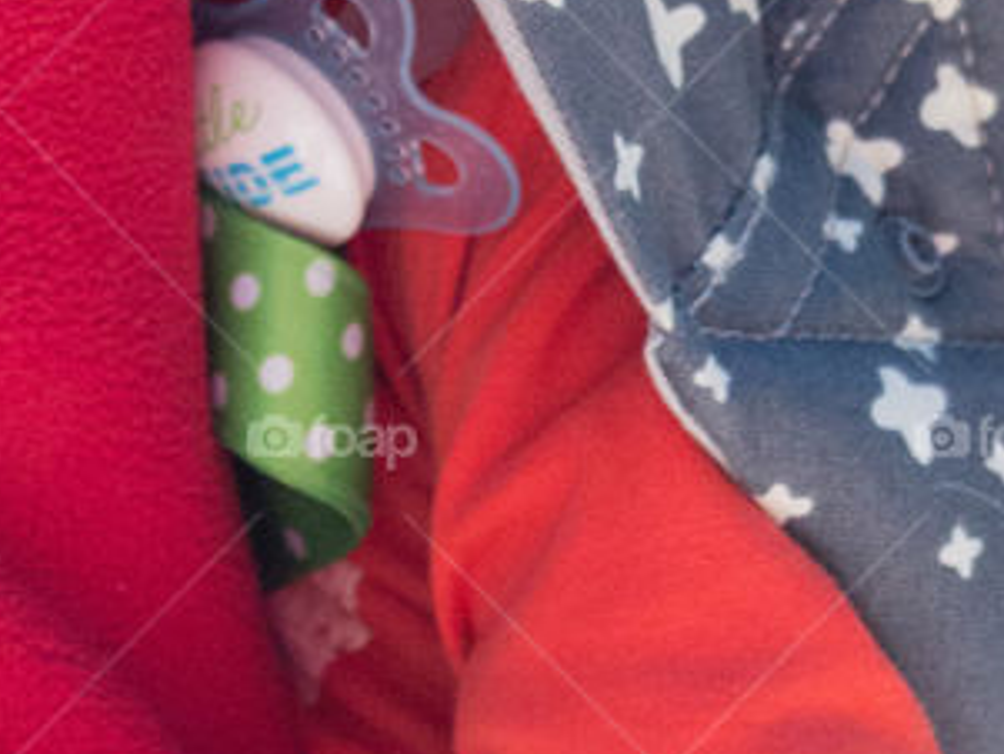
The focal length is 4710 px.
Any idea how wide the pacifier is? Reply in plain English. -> The true width of the pacifier is 0.041 metres.
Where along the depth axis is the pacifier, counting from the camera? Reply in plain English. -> The camera sees the pacifier at a depth of 0.740 metres.
